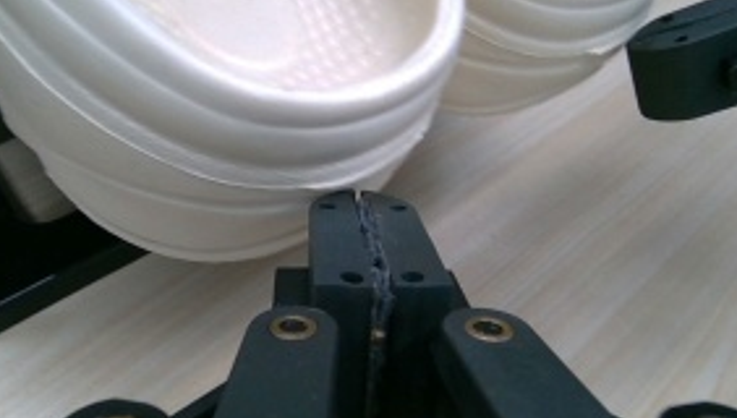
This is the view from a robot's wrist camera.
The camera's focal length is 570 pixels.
* **the point at [610, 155] camera range:** 301 millimetres
* **depth order the point at [262, 356] vs the point at [273, 178] - farther:** the point at [273, 178]
* **est. distance the point at [249, 129] to the point at [432, 312]:** 39 millimetres
